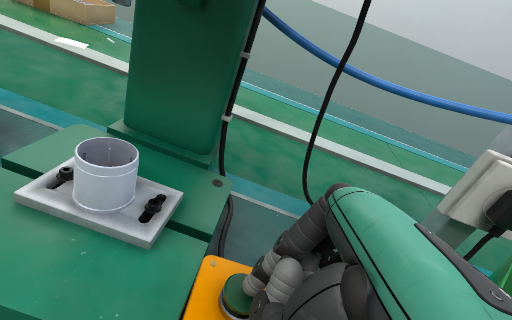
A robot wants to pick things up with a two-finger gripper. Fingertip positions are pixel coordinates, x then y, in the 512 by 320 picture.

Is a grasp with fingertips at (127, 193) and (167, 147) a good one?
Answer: No

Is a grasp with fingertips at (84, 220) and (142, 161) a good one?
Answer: Yes

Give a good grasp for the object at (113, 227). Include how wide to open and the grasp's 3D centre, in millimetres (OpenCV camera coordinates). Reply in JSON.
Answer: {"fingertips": [[40, 174], [163, 178]], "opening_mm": 90, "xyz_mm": [-124, 14, 223]}

